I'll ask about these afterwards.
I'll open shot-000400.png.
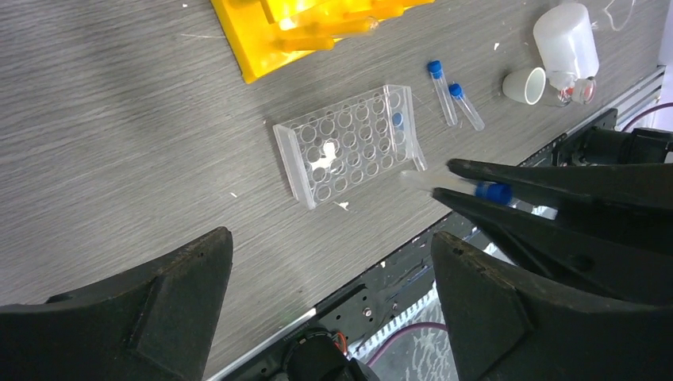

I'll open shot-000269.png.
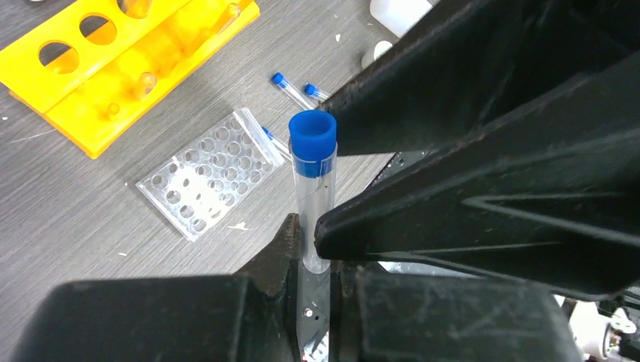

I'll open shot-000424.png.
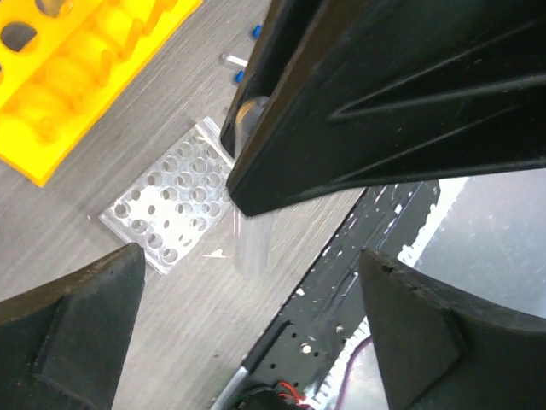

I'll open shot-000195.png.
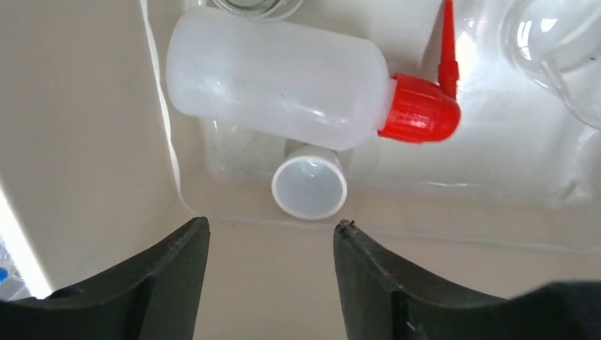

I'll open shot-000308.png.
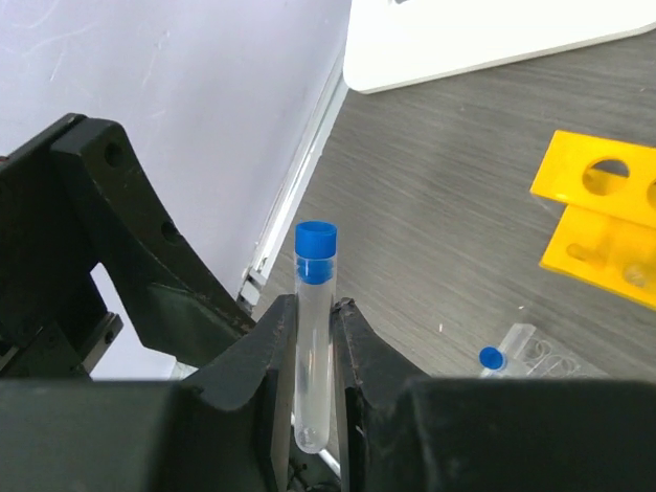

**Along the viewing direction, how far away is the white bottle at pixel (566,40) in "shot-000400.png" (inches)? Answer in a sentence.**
Measured from the camera, the white bottle at pixel (566,40) in "shot-000400.png" is 16.8 inches away.

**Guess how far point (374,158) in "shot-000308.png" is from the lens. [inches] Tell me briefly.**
From the lens, point (374,158) in "shot-000308.png" is about 18.2 inches away.

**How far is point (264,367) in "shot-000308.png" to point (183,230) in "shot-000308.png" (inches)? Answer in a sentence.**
distance from point (264,367) in "shot-000308.png" to point (183,230) in "shot-000308.png" is roughly 19.0 inches

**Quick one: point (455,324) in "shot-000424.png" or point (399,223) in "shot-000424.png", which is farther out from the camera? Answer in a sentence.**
Checking point (399,223) in "shot-000424.png" against point (455,324) in "shot-000424.png", the farther from the camera turns out to be point (399,223) in "shot-000424.png".

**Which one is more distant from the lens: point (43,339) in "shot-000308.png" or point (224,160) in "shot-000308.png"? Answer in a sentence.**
Checking point (43,339) in "shot-000308.png" against point (224,160) in "shot-000308.png", the farther from the camera turns out to be point (224,160) in "shot-000308.png".

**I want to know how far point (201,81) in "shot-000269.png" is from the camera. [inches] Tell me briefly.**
Point (201,81) in "shot-000269.png" lies at roughly 13.8 inches from the camera.

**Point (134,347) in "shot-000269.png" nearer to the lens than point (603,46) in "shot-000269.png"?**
yes

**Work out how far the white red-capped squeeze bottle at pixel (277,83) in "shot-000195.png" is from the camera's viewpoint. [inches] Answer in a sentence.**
Looking through the camera, the white red-capped squeeze bottle at pixel (277,83) in "shot-000195.png" is about 7.1 inches away.

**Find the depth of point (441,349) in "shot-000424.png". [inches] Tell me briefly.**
The camera depth at point (441,349) in "shot-000424.png" is 3.3 inches.

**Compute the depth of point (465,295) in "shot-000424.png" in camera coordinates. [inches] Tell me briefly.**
The depth of point (465,295) in "shot-000424.png" is 3.7 inches.

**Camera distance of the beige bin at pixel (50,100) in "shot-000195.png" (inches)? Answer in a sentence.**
The beige bin at pixel (50,100) in "shot-000195.png" sits 4.8 inches from the camera.

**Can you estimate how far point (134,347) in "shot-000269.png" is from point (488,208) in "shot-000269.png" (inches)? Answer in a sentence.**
The distance from point (488,208) in "shot-000269.png" to point (134,347) in "shot-000269.png" is 2.8 inches.

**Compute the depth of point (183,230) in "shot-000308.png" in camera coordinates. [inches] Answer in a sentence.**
The image puts point (183,230) in "shot-000308.png" at a depth of 21.3 inches.

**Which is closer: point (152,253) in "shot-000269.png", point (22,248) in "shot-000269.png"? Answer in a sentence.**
Looking at point (152,253) in "shot-000269.png" and point (22,248) in "shot-000269.png", the camera sits closer to point (22,248) in "shot-000269.png".

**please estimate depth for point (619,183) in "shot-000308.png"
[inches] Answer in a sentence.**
The distance from the camera to point (619,183) in "shot-000308.png" is 9.6 inches.

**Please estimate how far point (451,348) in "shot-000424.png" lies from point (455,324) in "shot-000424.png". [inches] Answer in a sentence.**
Point (451,348) in "shot-000424.png" and point (455,324) in "shot-000424.png" sit about 0.2 inches from each other.

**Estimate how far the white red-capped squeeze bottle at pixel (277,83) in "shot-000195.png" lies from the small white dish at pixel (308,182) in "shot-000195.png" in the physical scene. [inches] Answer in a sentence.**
Going straight from the small white dish at pixel (308,182) in "shot-000195.png" to the white red-capped squeeze bottle at pixel (277,83) in "shot-000195.png" covers 2.6 inches.

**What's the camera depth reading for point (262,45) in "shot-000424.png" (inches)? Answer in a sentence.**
In camera coordinates, point (262,45) in "shot-000424.png" has a depth of 3.4 inches.

